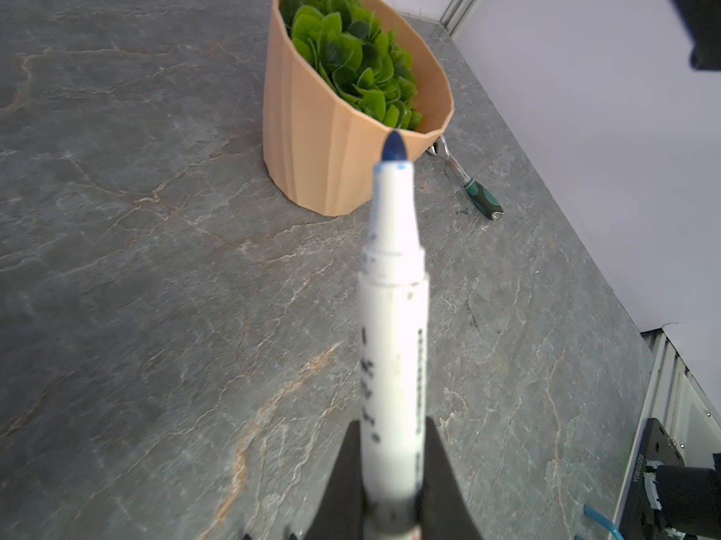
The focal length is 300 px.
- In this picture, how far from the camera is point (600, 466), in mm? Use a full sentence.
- Point (600, 466) lies at roughly 329 mm from the camera.
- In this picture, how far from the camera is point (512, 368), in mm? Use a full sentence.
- Point (512, 368) lies at roughly 324 mm from the camera.
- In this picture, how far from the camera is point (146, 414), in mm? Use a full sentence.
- Point (146, 414) lies at roughly 185 mm from the camera.
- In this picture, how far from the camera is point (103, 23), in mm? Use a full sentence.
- Point (103, 23) lies at roughly 264 mm from the camera.
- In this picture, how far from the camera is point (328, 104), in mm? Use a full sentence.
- Point (328, 104) lies at roughly 175 mm from the camera.
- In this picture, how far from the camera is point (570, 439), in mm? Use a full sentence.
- Point (570, 439) lies at roughly 324 mm from the camera.
